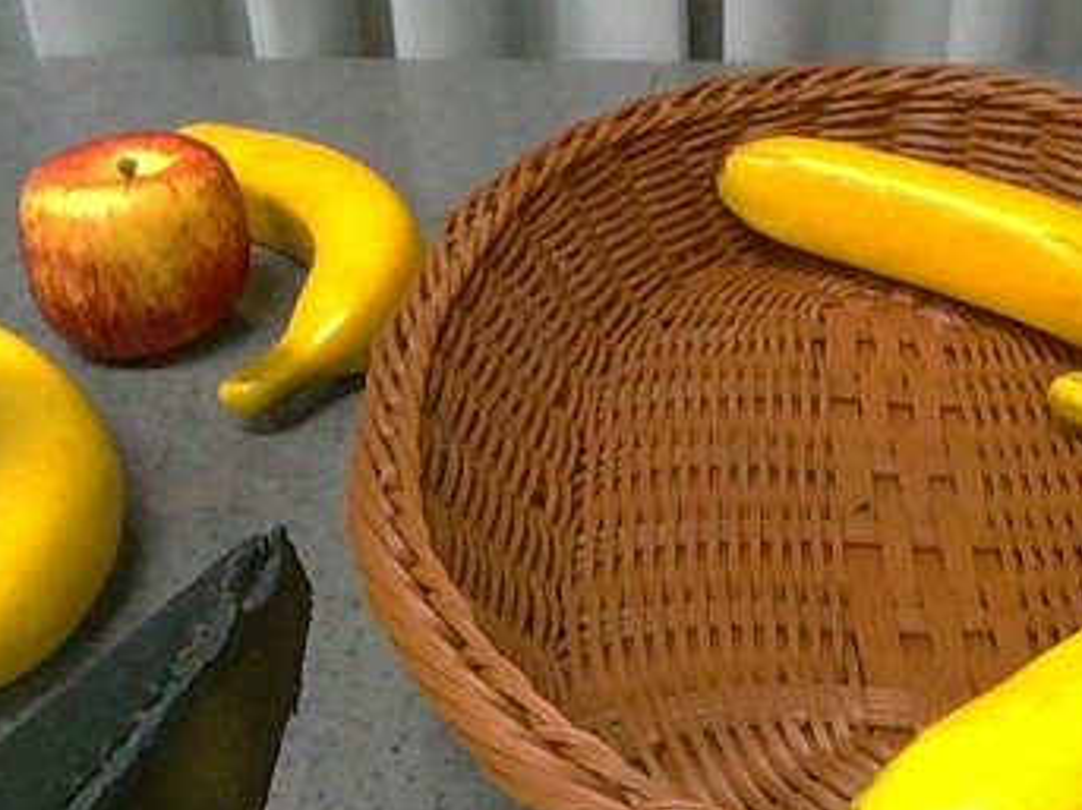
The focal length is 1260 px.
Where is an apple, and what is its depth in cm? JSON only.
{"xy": [137, 228], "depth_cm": 37.8}
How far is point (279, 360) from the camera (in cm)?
36.8
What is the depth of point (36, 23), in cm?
65.7
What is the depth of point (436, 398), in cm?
29.2
